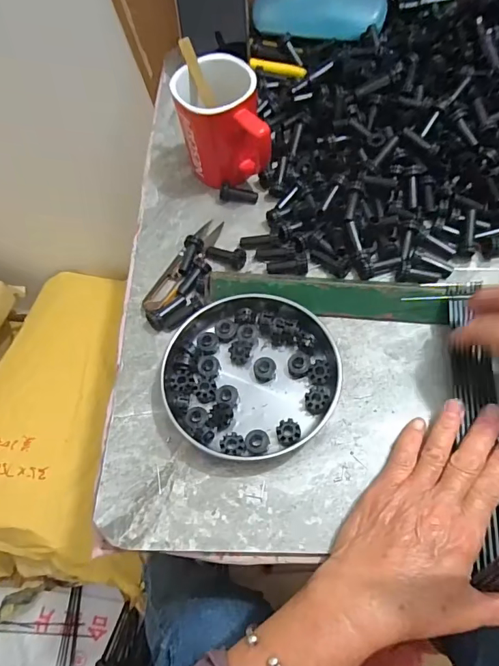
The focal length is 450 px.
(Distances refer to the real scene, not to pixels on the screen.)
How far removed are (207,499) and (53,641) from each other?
3.158 feet

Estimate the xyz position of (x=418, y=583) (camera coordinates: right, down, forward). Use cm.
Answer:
(10.4, 15.3, 26.3)

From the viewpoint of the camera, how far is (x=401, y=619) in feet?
0.848

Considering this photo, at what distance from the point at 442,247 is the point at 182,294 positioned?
0.240m

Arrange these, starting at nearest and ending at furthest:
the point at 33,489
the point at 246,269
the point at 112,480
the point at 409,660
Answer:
1. the point at 112,480
2. the point at 246,269
3. the point at 33,489
4. the point at 409,660

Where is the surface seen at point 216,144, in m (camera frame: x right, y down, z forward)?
(-0.032, -0.181, 0.460)

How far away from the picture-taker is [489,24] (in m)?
0.504

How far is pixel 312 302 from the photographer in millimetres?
405

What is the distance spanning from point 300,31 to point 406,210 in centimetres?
27.9

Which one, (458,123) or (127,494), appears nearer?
(127,494)

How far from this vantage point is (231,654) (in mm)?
272

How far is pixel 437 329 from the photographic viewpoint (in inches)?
15.21

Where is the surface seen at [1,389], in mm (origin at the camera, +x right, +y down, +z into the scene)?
(-505, 118, 921)

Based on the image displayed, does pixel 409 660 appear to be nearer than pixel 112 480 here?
No

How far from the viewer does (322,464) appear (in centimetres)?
34.2

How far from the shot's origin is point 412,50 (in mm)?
497

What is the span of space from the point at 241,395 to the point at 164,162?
0.956 feet

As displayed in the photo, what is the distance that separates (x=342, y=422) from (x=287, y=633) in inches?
6.13

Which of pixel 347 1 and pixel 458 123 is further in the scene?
pixel 347 1

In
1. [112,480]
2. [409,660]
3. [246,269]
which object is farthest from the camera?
[409,660]

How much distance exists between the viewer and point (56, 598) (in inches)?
40.56

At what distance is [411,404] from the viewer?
14.06 inches

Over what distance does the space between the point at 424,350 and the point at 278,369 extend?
12.3 centimetres
